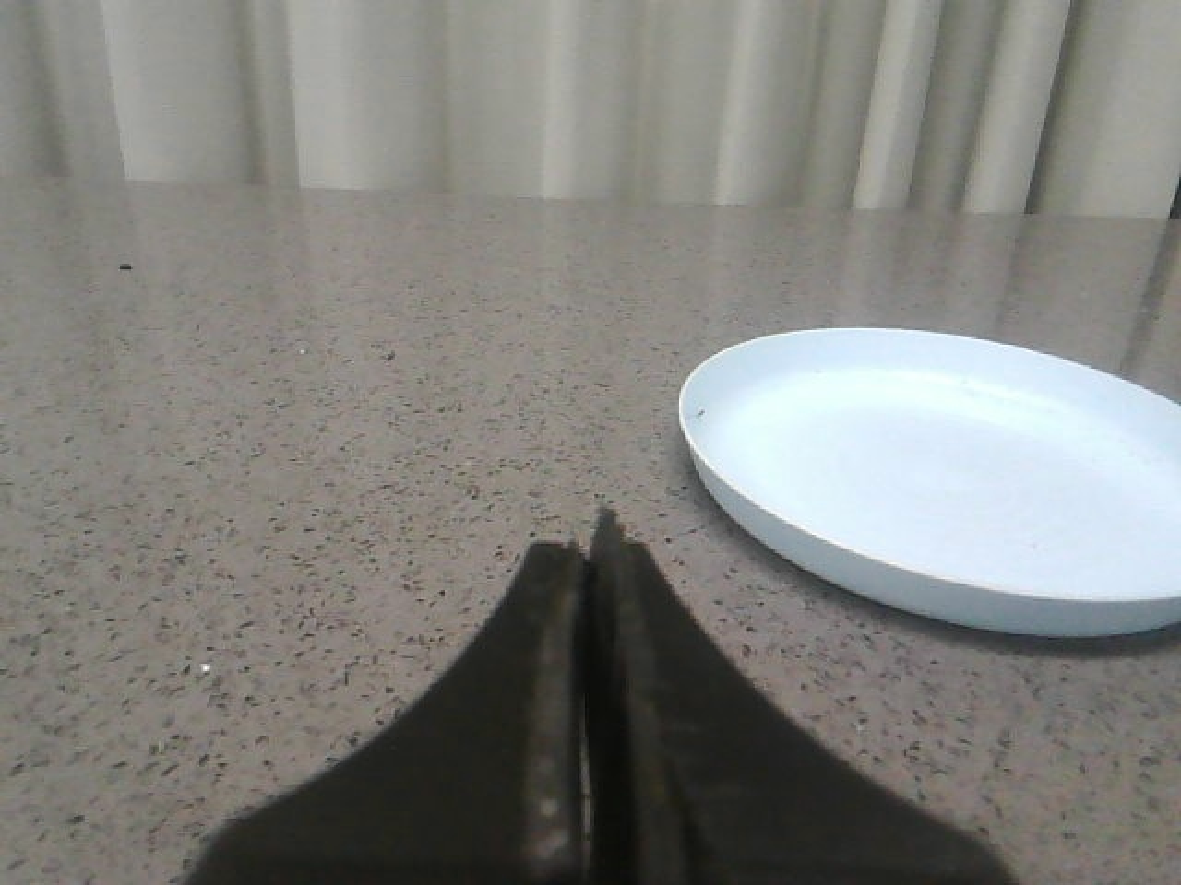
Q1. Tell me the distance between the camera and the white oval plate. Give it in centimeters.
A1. 31.1 cm

